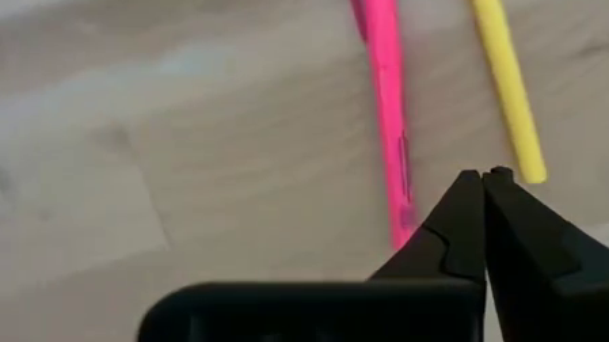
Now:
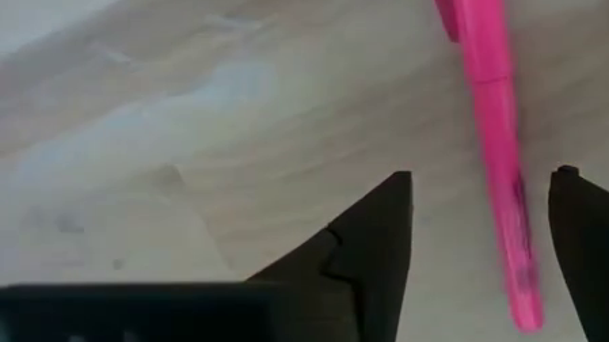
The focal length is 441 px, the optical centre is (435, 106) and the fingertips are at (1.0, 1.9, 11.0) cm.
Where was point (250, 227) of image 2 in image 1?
[183, 179]
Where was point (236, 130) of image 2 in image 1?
[186, 96]
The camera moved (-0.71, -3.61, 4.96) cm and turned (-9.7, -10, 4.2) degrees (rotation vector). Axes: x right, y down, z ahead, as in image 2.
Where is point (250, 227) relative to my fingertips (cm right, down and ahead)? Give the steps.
Match in image 1: (183, 179)
Lens distortion: small
Without the rotation = (183, 179) rotated by (9.7, 10, -4.2) degrees = (282, 115)
Disparity in y = 115 - 227 = -112 px
Pixels from centre = 115 - 106 = 9 px
Depth = (focal length * move down - pixels from centre * move ahead) / disparity = (441 * (-3.61) - 9 * 4.96) / (-112) = (-1592.01 - 44.64) / (-112) = -1636.65 / (-112) = 14.6 cm
Right of the camera = (x - centre x) * depth / focal length = (250 - 435) * 14.6 / 441 = -6.1 cm
Down from the camera = (y - centre y) * depth / focal length = (227 - 106) * 14.6 / 441 = 4.0 cm
Offset = (right, down, depth) - fingertips = (-6.1, 4.0, 14.6) - (1.0, 1.9, 11.0) = (-7.1, 2.1, 3.6) cm
Would closing now pinch that exact spot? no
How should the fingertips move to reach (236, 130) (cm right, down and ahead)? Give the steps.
Match in image 1: (186, 96)
Lens distortion: small
Without the rotation = (186, 96) rotated by (9.7, 10, -4.2) degrees = (274, 38)
Disparity in y = 38 - 130 = -92 px
Pixels from centre = 38 - 106 = -68 px
Depth = (focal length * move down - pixels from centre * move ahead) / disparity = (441 * (-3.61) - (-68) * 4.96) / (-92) = (-1592.01 - (-337.28)) / (-92) = -1254.73 / (-92) = 13.6 cm
Right of the camera = (x - centre x) * depth / focal length = (236 - 435) * 13.6 / 441 = -6.1 cm
Down from the camera = (y - centre y) * depth / focal length = (130 - 106) * 13.6 / 441 = 0.7 cm
Offset = (right, down, depth) - fingertips = (-6.1, 0.7, 13.6) - (1.0, 1.9, 11.0) = (-7.1, -1.2, 2.6) cm
Would closing now pinch that exact spot? no
